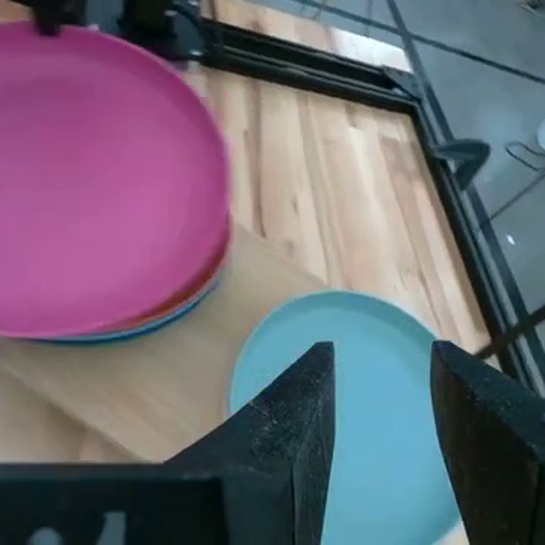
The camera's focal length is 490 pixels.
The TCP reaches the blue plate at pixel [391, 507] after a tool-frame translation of 2.1 cm to the right, 19.5 cm down and 14.5 cm forward.
